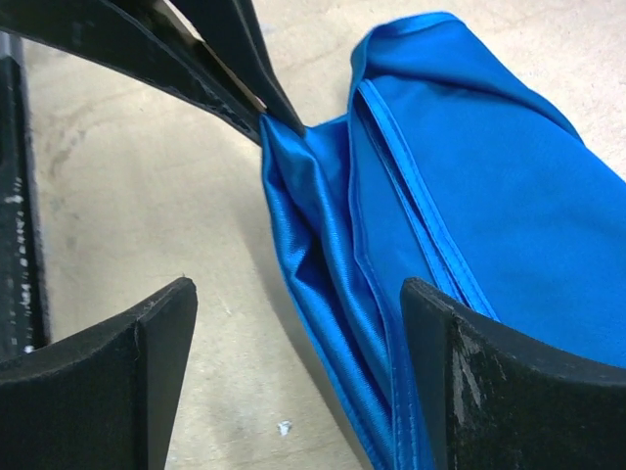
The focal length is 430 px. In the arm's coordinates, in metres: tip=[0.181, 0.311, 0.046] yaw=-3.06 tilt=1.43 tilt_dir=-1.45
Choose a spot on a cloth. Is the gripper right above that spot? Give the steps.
Cloth: pixel (448, 188)
Going straight down, the gripper lands at: (309, 303)
Gap right in the picture: about 0.062 m
Gap up in the picture: about 0.057 m
Picture right, in the arm's axes = (cos(yaw), sin(yaw)) = (cos(-3.06), sin(-3.06)) = (-0.997, -0.082)
Picture up, in the arm's axes = (-sin(yaw), cos(yaw)) = (0.082, -0.997)
Move = gap right * picture right + gap up * picture up = 0.062 * (-0.997, -0.082) + 0.057 * (0.082, -0.997) = (-0.057, -0.062) m
Target = tip + move = (0.181, 0.311) + (-0.057, -0.062) = (0.124, 0.249) m
Distance to move = sqrt((-0.057)^2 + (-0.062)^2) = 0.084 m
Lined up (within 0.02 m)? 0.084 >= 0.02, so no
